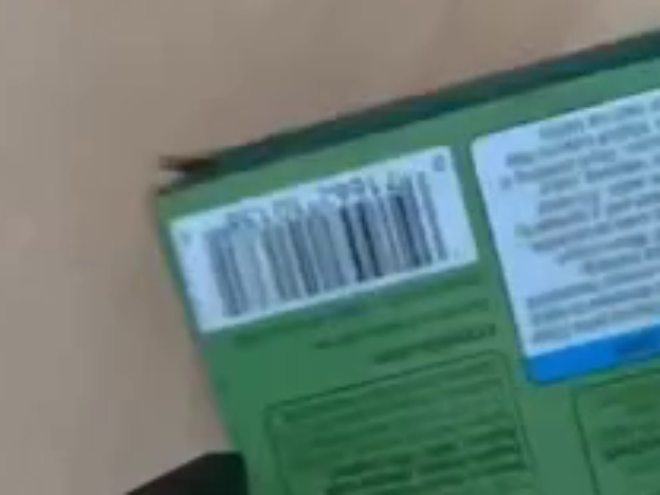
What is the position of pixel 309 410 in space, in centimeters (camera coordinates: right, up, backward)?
(-0.2, -1.8, -11.2)

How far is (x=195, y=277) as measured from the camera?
114mm

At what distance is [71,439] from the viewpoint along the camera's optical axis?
15.2 cm

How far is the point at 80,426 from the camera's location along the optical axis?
151 millimetres

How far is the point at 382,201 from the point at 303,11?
0.040m

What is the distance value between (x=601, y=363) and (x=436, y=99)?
1.38 inches

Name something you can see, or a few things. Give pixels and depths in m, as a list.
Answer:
- crayon box (560, 455): 0.106 m

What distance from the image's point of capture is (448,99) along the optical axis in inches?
4.47

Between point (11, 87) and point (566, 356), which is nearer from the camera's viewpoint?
point (566, 356)

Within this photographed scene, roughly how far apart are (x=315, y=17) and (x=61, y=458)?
0.071m

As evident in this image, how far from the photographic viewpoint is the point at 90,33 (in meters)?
0.146

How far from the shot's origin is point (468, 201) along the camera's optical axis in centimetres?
10.7

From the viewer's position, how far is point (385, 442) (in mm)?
110

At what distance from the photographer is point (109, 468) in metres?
0.150

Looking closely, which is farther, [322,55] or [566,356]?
[322,55]

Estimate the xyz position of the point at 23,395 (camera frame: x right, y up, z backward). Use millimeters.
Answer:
(-42, -21, -153)

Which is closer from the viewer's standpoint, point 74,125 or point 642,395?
point 642,395
